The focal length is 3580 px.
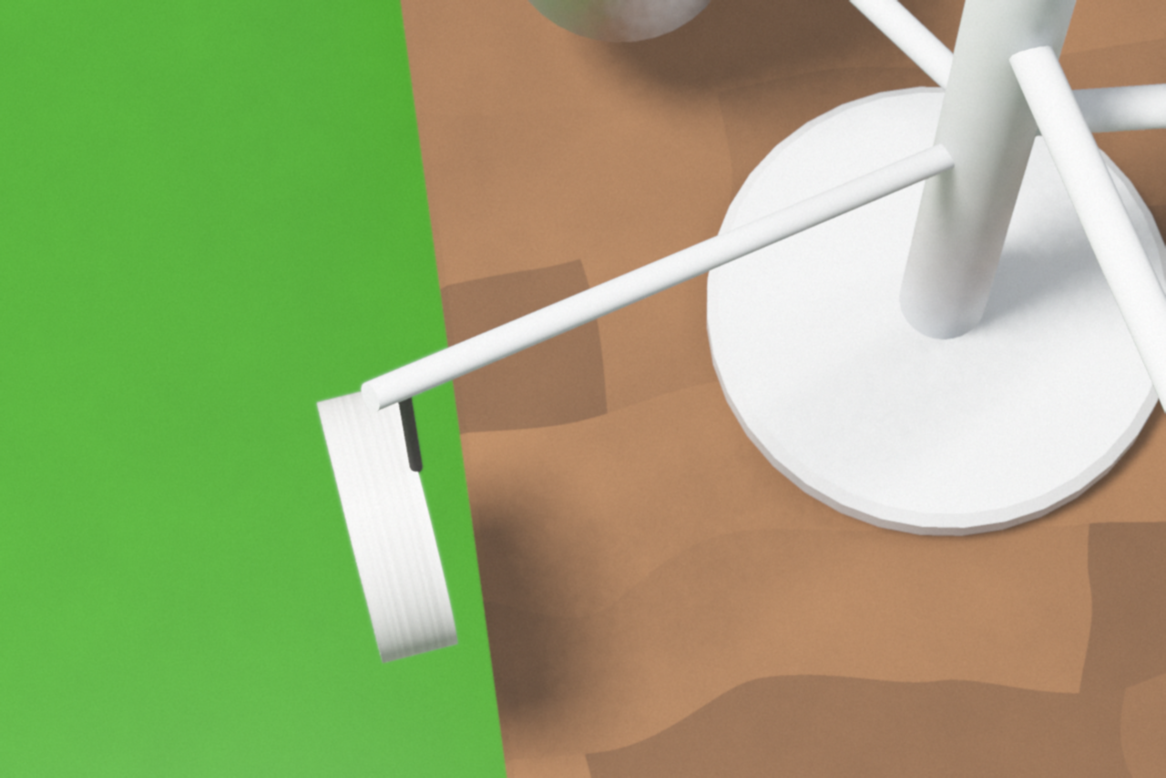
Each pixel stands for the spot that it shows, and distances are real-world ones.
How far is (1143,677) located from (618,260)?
0.611 feet

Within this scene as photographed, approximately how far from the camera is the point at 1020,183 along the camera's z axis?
89.4cm

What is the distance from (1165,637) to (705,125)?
195 mm

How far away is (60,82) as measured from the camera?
1.838 m

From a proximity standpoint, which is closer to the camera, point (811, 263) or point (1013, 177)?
point (1013, 177)

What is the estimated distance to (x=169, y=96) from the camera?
72.25 inches

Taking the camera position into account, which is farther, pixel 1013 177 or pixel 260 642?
pixel 260 642

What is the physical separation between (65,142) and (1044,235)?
3.026ft

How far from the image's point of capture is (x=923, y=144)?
1006 millimetres

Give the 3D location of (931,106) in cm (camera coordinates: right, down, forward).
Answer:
(9.8, -8.0, 100.9)

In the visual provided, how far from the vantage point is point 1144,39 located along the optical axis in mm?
1031

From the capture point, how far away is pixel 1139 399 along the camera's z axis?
3.220 ft

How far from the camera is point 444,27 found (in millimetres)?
1033

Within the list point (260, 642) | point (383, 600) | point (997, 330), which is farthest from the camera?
point (260, 642)

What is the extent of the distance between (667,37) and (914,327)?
0.116 meters

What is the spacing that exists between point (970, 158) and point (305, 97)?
3.287 feet

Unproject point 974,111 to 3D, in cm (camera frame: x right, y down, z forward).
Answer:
(9.2, -6.5, 84.1)

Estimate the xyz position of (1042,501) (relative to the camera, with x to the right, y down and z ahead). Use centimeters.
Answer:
(12.5, 3.1, 97.4)

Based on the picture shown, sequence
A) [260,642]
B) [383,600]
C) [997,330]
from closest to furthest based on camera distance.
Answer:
[383,600] → [997,330] → [260,642]

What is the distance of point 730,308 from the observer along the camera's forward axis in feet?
3.250

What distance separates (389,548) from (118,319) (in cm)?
96.9

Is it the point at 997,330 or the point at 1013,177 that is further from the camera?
the point at 997,330

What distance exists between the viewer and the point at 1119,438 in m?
0.978
